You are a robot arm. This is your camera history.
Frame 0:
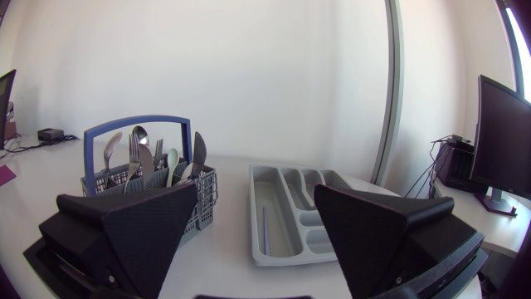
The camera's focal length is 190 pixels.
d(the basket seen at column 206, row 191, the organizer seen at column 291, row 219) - 6.9 inches
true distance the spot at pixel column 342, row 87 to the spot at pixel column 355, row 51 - 7.9 inches
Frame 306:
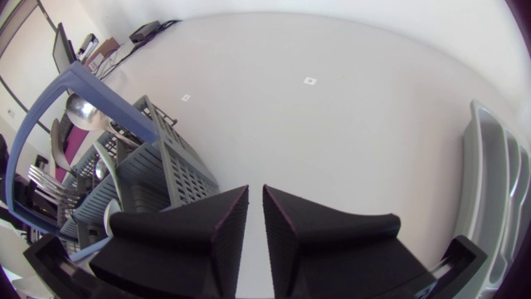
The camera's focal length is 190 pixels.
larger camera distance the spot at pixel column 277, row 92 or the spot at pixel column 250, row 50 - the spot at pixel column 250, row 50
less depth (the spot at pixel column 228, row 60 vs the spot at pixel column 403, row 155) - the spot at pixel column 403, row 155
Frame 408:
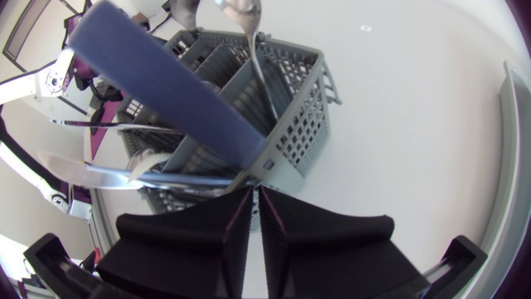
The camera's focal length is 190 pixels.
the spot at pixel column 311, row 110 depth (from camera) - 4.8 inches
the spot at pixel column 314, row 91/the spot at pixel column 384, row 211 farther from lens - the spot at pixel column 384, row 211
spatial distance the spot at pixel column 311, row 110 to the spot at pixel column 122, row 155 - 18.0 inches
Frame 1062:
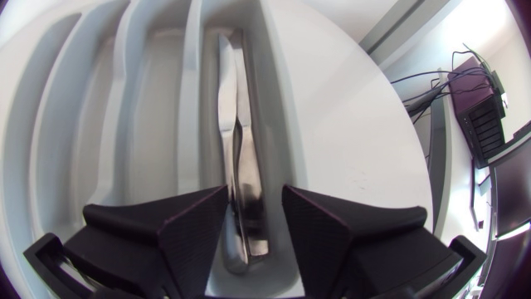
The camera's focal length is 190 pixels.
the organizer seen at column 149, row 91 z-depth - 5.8 inches
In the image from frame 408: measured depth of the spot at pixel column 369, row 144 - 7.0 inches
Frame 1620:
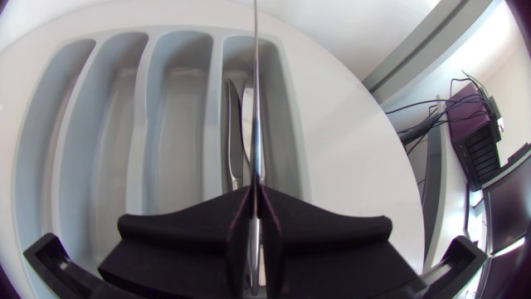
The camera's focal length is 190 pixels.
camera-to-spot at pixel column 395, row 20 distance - 13.8 inches
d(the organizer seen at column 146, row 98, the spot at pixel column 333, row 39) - 20.0 inches
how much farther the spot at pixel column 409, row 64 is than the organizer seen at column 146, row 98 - 3.3 inches
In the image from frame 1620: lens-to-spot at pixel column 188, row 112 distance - 7.0 inches
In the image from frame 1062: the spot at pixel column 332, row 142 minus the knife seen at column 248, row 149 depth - 1.3 inches
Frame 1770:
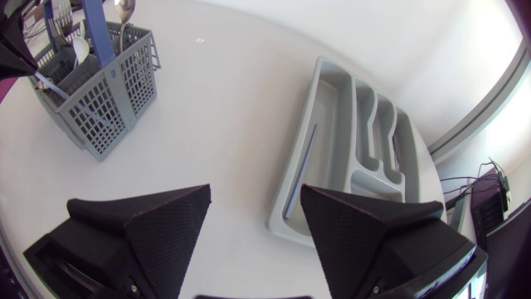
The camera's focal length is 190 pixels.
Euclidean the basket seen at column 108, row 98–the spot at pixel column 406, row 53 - 30.4 inches
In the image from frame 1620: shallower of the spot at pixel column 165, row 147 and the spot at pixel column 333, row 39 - the spot at pixel column 165, row 147
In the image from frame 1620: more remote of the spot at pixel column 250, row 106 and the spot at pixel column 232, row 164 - the spot at pixel column 250, row 106
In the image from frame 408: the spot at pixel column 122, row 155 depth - 14.9 inches
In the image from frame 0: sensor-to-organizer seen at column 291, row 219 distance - 13.9 inches
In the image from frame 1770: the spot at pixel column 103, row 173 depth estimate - 7.3 inches
